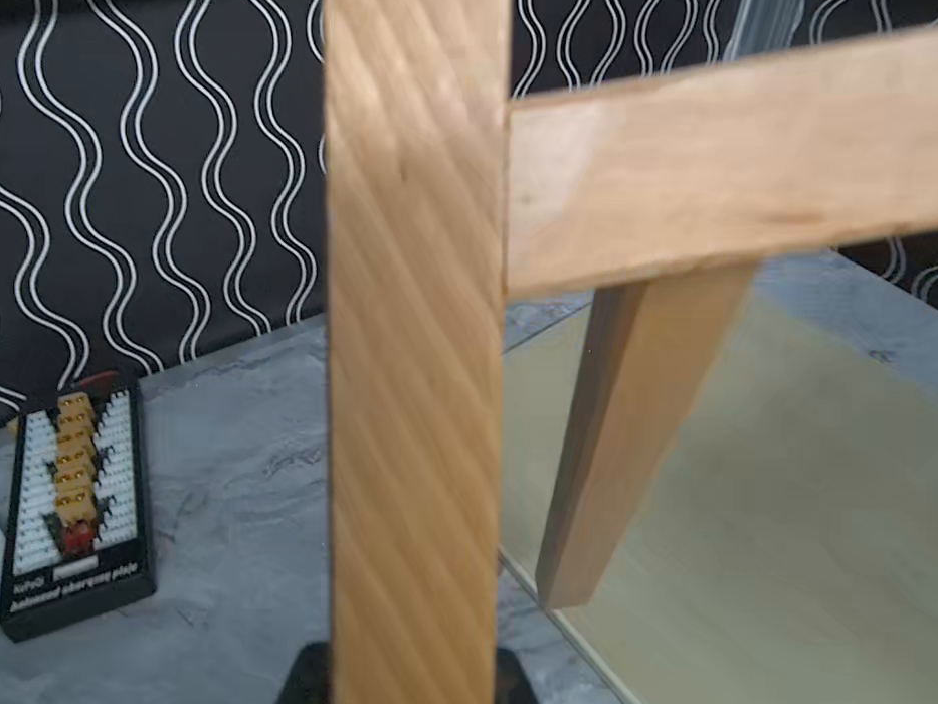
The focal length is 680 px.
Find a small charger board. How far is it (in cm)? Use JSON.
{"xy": [74, 574], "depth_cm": 32.5}
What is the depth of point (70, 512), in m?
0.342
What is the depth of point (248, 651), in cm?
31.8
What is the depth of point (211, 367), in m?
0.448
